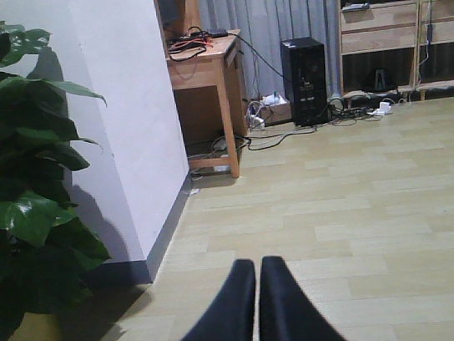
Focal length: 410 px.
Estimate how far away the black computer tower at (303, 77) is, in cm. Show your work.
Actual size: about 67.6 cm
Edge pixels: (301, 37), (307, 125)
Size in pixels = sqrt((307 - 301)^2 + (125 - 37)^2) = 88 px
Depth = focal length * actual size / size in pixels = 410 * 67.6 / 88 = 315.0 cm
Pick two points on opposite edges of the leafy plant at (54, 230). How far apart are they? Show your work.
Actual size: about 58.7 cm
Edge pixels: (54, 81), (54, 312)
Size in pixels = 312 - 81 = 231 px
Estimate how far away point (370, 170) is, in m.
2.00
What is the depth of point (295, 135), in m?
3.01
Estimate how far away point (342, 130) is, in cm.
298.7
